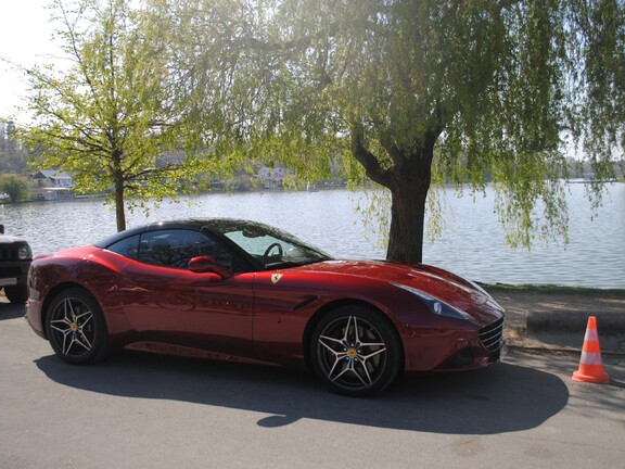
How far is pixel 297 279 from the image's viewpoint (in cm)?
547

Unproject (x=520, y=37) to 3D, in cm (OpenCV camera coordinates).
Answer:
(300, -284, 940)

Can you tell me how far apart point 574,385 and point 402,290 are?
170 centimetres

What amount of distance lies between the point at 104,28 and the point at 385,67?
7.65 m

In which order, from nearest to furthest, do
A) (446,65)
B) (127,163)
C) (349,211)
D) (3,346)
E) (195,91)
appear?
(3,346) → (446,65) → (195,91) → (127,163) → (349,211)

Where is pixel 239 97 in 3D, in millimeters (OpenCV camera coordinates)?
(-1229, -2304, 10989)

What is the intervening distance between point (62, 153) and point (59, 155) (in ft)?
0.33

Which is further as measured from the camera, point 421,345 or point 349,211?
point 349,211

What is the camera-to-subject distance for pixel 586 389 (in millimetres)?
5325

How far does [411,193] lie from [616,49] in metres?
3.94

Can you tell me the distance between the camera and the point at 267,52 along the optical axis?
1090cm

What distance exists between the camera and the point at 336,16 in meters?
9.71

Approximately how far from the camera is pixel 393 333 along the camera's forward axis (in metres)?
5.04

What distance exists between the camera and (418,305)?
199 inches

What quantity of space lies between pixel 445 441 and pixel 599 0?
767cm

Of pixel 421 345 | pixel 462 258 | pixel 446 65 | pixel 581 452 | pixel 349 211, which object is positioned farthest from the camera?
pixel 349 211

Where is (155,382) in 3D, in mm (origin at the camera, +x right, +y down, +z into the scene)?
(-1382, 1306, 5780)

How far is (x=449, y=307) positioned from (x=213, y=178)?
12.1 meters

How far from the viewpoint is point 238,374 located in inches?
235

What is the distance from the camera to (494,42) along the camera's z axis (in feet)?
29.1

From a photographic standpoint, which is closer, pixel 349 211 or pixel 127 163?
pixel 127 163

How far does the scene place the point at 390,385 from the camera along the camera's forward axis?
17.1 feet

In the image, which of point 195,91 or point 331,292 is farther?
point 195,91
